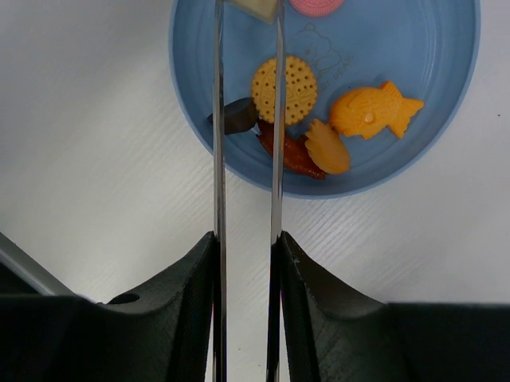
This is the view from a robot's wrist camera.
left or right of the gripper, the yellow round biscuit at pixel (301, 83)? Right, as far as I can tell.
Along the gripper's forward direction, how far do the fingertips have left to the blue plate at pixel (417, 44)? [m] The blue plate at pixel (417, 44) is 0.138 metres ahead.
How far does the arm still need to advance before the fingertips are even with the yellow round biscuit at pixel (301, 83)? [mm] Something like 119 millimetres.
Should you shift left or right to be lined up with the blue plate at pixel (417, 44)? I'd say right.
